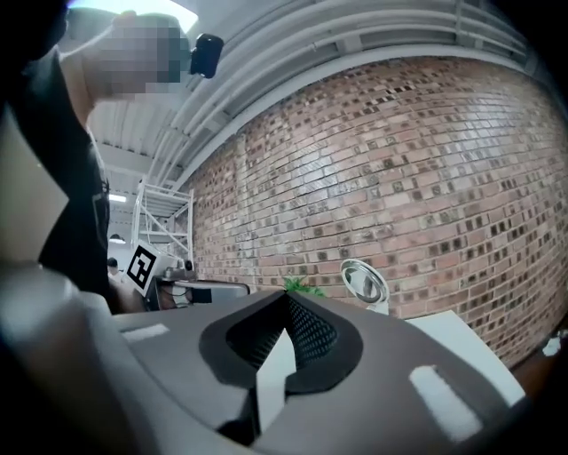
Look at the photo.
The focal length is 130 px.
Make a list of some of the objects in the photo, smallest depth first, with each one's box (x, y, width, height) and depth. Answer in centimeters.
- round silver mirror: [341, 259, 49, 45]; 28.3 cm
- green plant: [284, 276, 42, 21]; 56.4 cm

